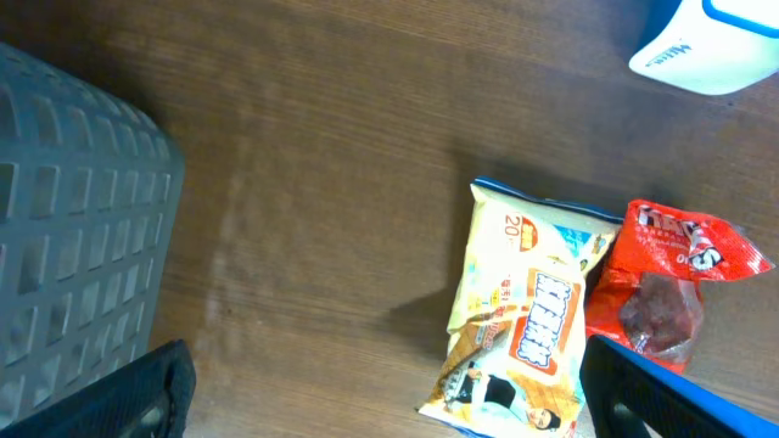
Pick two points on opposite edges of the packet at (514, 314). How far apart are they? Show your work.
True span ~ 10.4 cm
Edge pixels: (455, 301), (583, 330)
Span in the image = sqrt((583 - 455)**2 + (330 - 301)**2) = 131 px
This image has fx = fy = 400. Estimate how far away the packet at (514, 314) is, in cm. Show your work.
Depth = focal length * true span / span in the image = 400 * 10.4 / 131 = 31.8 cm
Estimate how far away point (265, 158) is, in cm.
35.1
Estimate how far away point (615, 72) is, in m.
0.34
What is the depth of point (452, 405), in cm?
30.7
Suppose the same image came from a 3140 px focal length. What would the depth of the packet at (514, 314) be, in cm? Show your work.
Depth = focal length * true span / span in the image = 3140 * 10.4 / 131 = 249.3 cm
